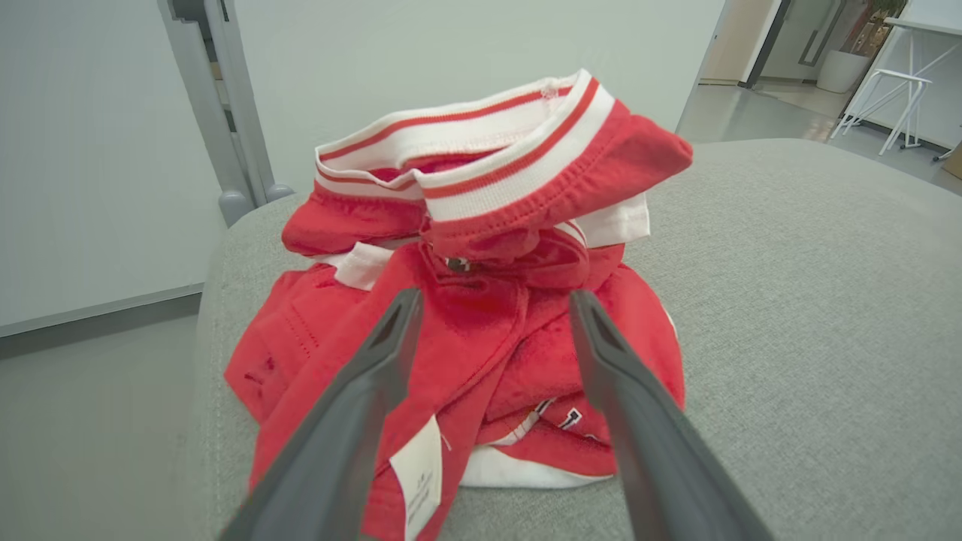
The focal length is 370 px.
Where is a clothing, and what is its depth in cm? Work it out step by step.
Position in the image: (482, 346)
Opposite edges: (423, 109), (509, 487)
Apparent size = sqrt((509 - 423)^2 + (487 - 109)^2) = 388 px
Actual size ≈ 16.2 cm
Distance from the camera = focal length * actual size / apparent size = 370 * 16.2 / 388 = 15.4 cm
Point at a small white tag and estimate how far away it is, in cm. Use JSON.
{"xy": [418, 473], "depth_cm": 13.1}
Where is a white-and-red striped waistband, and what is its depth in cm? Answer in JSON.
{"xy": [489, 142], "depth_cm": 13.5}
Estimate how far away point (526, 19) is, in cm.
63.0
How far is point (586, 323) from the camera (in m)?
0.094
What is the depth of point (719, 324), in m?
0.250
